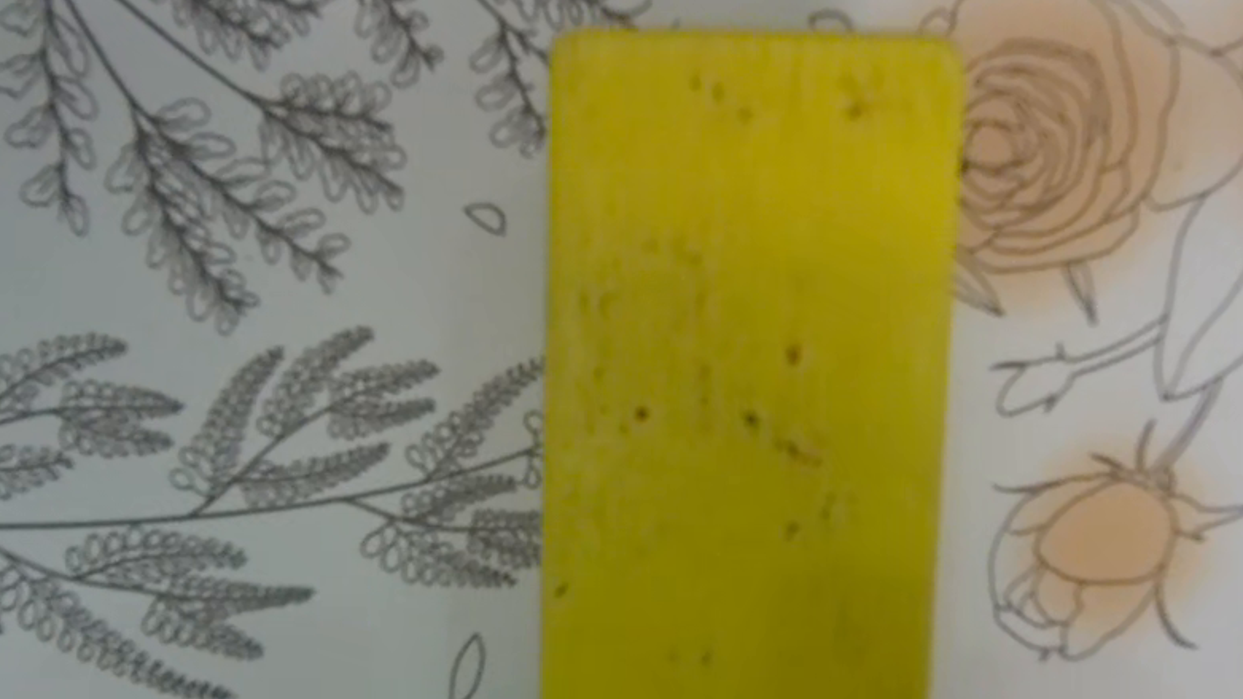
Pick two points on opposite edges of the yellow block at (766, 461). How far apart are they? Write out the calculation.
Real span ≈ 2.9 cm
Edge pixels: (547, 457), (940, 465)
Span in the image = sqrt((940 - 547)^2 + (465 - 457)^2) = 393 px
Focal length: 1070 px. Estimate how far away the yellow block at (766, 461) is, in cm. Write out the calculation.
Distance from the camera = focal length * real span / span in the image = 1070 * 2.9 / 393 = 7.9 cm
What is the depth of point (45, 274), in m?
0.11
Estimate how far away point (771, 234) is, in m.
0.08
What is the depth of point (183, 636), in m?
0.11
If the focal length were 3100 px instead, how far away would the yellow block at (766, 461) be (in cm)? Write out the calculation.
Distance from the camera = focal length * real span / span in the image = 3100 * 2.9 / 393 = 22.9 cm
